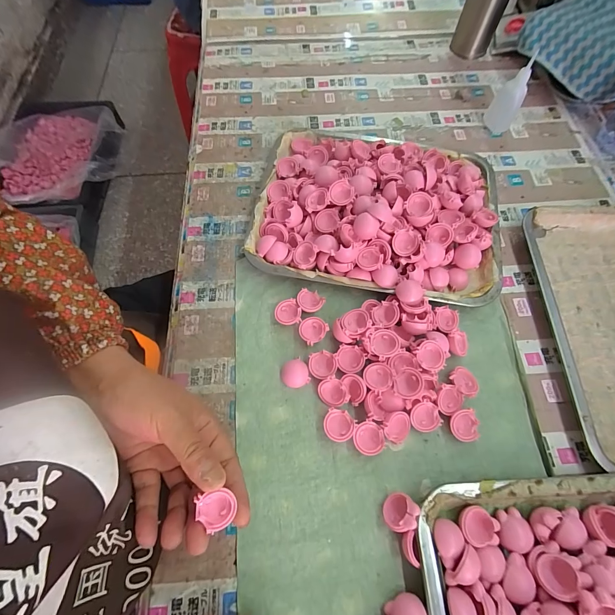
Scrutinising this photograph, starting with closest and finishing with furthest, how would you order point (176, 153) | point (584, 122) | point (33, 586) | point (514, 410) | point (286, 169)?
point (33, 586)
point (514, 410)
point (286, 169)
point (584, 122)
point (176, 153)

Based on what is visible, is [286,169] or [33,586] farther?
[286,169]

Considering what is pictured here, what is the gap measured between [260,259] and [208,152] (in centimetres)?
21.9

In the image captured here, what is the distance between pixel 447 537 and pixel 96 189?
1.58 metres

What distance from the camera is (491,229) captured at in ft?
1.29

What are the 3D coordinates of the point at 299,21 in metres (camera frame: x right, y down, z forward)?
(-0.016, -0.554, 0.622)

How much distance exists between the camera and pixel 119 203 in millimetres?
1397

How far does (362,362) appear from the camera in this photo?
13.18 inches

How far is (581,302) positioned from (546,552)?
266 mm

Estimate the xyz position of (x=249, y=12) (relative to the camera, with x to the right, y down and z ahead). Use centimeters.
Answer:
(-11.3, -57.6, 62.8)

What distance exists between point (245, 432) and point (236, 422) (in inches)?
0.50

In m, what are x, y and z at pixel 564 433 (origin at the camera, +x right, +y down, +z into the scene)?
(0.257, 0.126, 0.322)

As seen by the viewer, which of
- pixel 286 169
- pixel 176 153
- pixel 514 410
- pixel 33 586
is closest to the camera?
pixel 33 586

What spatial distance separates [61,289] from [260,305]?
0.18 metres

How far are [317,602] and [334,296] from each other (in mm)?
283

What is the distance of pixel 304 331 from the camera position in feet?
1.17

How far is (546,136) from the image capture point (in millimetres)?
494

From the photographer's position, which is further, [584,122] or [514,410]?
[584,122]

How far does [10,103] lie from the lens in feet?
4.82

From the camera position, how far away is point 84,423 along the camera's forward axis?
0.710 ft

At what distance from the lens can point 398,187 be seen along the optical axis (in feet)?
1.28

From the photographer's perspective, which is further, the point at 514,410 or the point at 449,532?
the point at 514,410

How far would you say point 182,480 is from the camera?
10.98 inches
